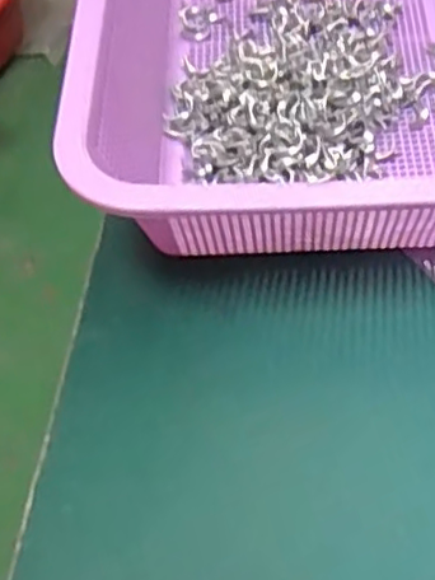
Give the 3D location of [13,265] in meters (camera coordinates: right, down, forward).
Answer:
(-0.308, -0.038, 1.250)

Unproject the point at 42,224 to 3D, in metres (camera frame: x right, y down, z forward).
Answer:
(-0.270, -0.102, 1.273)

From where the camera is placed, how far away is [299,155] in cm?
38.6

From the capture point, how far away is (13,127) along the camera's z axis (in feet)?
4.736

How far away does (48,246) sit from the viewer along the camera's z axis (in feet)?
4.106

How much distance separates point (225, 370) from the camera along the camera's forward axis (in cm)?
35.8

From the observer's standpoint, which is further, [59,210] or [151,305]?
[59,210]

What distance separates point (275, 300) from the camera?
37.2 cm

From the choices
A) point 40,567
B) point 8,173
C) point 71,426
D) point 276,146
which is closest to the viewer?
point 40,567

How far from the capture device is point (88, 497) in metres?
0.332

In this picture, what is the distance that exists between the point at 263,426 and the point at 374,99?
0.628ft

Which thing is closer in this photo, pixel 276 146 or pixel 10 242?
pixel 276 146

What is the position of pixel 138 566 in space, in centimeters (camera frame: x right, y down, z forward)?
(-3.0, 10.7, 31.4)

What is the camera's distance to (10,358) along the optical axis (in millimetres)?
1171

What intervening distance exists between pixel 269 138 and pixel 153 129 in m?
0.062

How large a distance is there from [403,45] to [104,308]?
23.0 centimetres

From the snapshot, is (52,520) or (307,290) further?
(307,290)

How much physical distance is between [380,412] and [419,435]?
1.9 centimetres

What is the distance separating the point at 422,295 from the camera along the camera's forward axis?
36.6cm

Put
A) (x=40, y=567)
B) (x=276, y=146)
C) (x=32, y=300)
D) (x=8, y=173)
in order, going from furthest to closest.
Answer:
(x=8, y=173), (x=32, y=300), (x=276, y=146), (x=40, y=567)

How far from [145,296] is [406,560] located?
0.164 metres

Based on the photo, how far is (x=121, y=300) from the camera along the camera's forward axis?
1.237 feet

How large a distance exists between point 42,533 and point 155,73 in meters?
0.235
